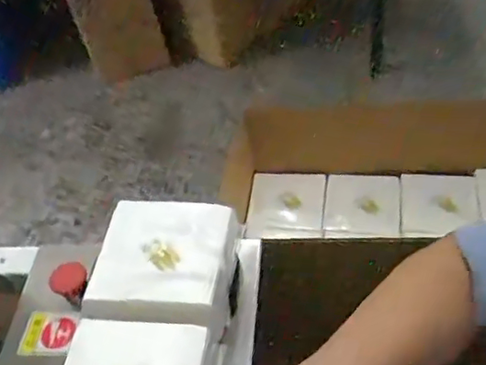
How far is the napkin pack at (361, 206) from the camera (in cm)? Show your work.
Opposite edges: (324, 206), (400, 206)
Real span ≈ 11.9 cm
Span in pixels = 400 - 324 = 76 px
Focal length ≈ 580 px
Distance from the camera = focal length · real span / span in pixels = 580 · 11.9 / 76 = 90.8 cm
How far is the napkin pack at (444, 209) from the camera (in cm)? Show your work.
Opposite edges: (401, 206), (478, 206)
Real span ≈ 12.3 cm
Span in pixels = 478 - 401 = 77 px
Distance from the camera = focal length · real span / span in pixels = 580 · 12.3 / 77 = 92.6 cm
